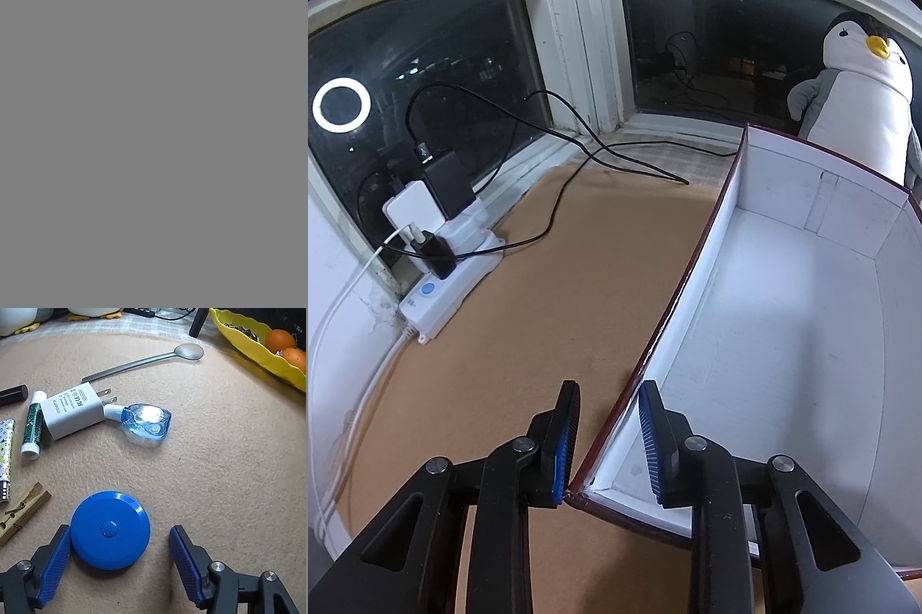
The difference in camera distance, the white charger @ [73, 413] minus the wooden clothespin @ [20, 514], is 32 millimeters.
The depth of the green tube @ [33, 425] is 131 millimeters.
The z-distance from the camera to the round blue tape measure @ [110, 530] is 102 millimeters.
Between the spoon @ [150, 359] and the black cylinder @ [6, 397], the nearer to the camera turns out to be the black cylinder.
When point [242, 503] and point [159, 585] are compared by distance to the camera, the closer is point [159, 585].
The estimated depth of point [242, 529] from the camera is 131 millimeters.
